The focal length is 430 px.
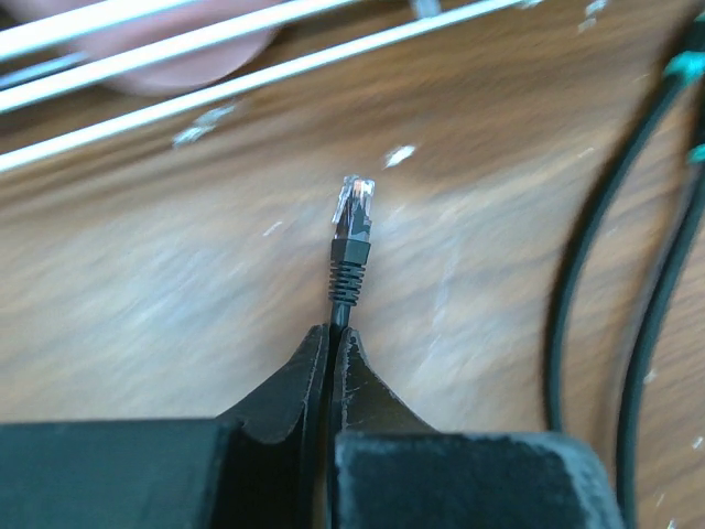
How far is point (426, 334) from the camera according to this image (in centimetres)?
16.0

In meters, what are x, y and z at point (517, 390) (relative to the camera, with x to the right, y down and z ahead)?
(0.059, 0.046, 0.161)

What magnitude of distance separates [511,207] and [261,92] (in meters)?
0.102

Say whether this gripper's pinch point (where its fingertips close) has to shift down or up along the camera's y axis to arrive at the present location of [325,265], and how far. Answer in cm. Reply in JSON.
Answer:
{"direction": "up", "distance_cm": 2.5}

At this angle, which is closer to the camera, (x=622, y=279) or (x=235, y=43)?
(x=235, y=43)

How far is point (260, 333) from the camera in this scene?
0.512 ft

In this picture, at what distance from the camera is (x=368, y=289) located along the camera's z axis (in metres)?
0.158

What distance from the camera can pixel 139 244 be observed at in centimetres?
15.4

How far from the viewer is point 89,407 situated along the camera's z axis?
15.3cm

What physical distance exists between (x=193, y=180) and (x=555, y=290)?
14.1cm

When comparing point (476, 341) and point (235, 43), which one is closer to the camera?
point (235, 43)

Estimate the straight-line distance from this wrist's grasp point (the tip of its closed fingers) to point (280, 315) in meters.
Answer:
0.023

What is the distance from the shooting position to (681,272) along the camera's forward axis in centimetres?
16.1

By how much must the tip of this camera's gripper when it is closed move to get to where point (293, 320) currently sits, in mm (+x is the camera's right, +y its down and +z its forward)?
(-16, -5, 9)

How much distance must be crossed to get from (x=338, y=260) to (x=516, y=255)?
6.8 cm

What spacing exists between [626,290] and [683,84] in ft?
0.261

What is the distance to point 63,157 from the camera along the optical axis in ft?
0.499

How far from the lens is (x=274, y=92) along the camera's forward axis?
15.6cm

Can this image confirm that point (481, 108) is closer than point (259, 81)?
No

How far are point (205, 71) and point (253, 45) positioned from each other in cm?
1.7

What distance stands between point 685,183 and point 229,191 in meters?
0.174

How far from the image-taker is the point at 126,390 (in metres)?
0.154

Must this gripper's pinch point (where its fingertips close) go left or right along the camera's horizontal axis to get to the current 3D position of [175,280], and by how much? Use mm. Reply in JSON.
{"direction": "left", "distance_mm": 58}

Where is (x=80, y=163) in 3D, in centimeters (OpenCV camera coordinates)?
(-10.0, -3.7, 15.2)

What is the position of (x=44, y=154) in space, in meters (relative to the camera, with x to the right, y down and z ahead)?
(-0.102, -0.037, 0.137)
